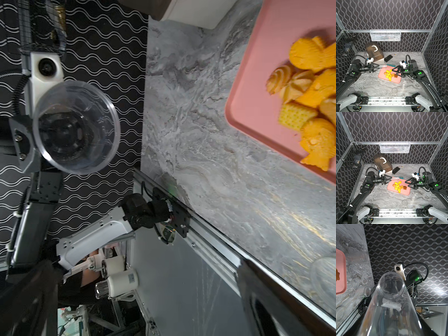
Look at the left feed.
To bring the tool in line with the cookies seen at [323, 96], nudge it right.
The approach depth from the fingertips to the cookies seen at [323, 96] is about 17.9cm.
